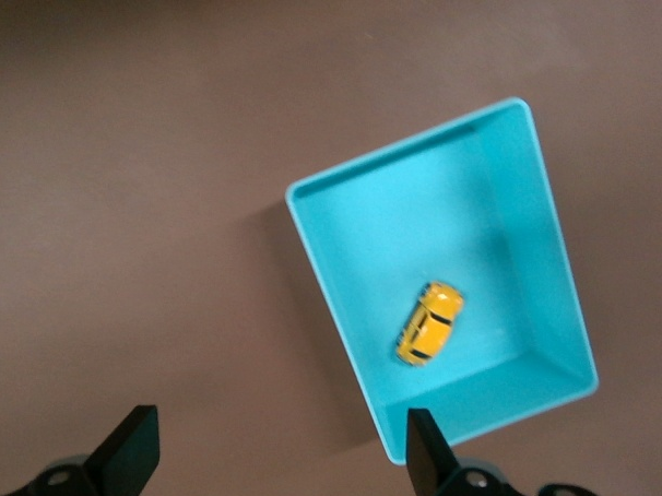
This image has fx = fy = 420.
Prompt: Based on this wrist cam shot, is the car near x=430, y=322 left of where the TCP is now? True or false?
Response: False.

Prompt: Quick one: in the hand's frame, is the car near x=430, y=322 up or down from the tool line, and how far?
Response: Move the gripper 5 centimetres down.

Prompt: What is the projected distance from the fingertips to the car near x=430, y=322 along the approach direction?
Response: Roughly 33 centimetres ahead of the tips.

